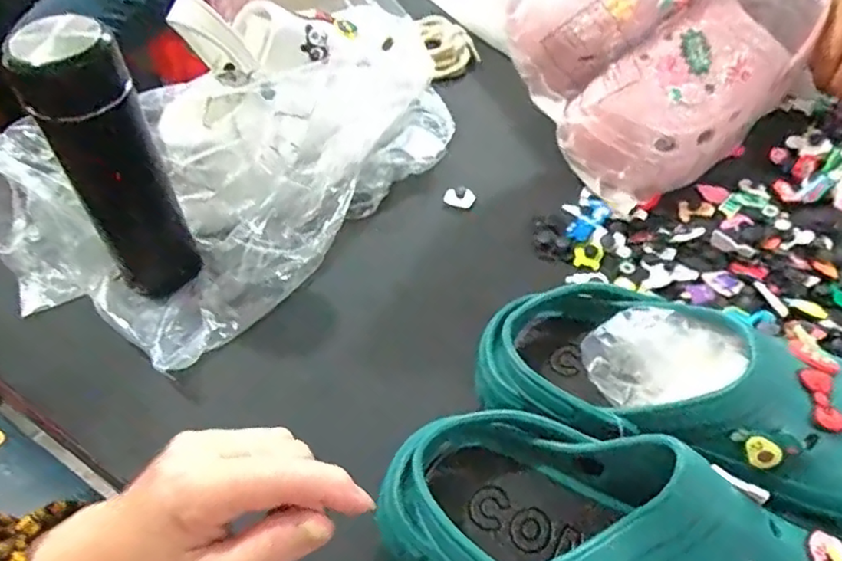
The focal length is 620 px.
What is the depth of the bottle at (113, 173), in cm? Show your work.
Opposite edges: (34, 21), (190, 281)
Real size ≈ 21.5 cm
Size in the image = √((190 - 34)² + (281 - 21)²) = 303 px
Distance = focal length × real size / size in the image = 620 × 21.5 / 303 = 44.0 cm
